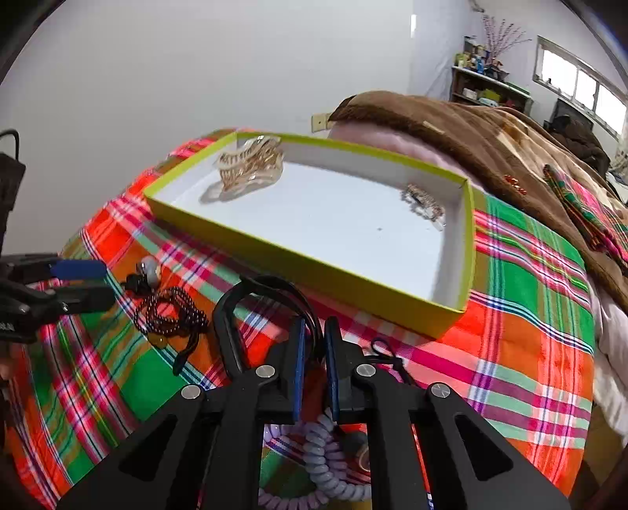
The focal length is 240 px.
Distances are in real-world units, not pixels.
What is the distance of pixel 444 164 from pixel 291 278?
1.028 ft

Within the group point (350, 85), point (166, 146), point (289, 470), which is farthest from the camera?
point (350, 85)

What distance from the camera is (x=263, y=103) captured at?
82.9 centimetres

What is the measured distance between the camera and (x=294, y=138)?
0.802 ft

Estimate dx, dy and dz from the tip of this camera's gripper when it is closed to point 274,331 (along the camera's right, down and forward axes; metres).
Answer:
(-0.022, 0.002, 0.005)

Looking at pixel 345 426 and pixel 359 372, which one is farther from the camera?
pixel 345 426

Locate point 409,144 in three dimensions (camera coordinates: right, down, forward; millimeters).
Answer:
(158, -192, 333)

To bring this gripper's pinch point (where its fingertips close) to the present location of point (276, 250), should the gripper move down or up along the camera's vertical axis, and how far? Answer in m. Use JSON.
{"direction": "up", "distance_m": 0.044}

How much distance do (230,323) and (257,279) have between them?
30mm

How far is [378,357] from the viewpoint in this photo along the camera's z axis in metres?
0.12

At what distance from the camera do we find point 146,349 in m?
0.12

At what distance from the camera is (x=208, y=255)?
174 millimetres

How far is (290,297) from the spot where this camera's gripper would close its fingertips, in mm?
22

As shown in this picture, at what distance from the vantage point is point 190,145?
33.3 centimetres

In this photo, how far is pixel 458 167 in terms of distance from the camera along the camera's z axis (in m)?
0.30

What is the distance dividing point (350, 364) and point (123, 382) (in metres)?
0.15

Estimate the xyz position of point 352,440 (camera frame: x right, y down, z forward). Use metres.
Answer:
(0.018, 0.080, 0.087)

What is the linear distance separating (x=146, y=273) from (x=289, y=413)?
0.15m

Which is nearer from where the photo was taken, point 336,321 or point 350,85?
point 336,321

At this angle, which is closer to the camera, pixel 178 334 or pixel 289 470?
pixel 289 470

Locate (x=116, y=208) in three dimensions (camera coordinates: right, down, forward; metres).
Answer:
(-0.254, -0.073, 0.233)

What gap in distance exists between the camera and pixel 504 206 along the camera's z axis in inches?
8.02

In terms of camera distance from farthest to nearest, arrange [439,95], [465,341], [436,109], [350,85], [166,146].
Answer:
[439,95], [350,85], [166,146], [436,109], [465,341]

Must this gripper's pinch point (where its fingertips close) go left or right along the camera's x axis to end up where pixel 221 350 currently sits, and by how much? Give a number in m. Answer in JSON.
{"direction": "left", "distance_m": 0.047}

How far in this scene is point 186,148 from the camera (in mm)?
325

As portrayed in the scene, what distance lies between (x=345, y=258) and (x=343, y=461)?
126 mm

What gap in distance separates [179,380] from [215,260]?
0.298 ft
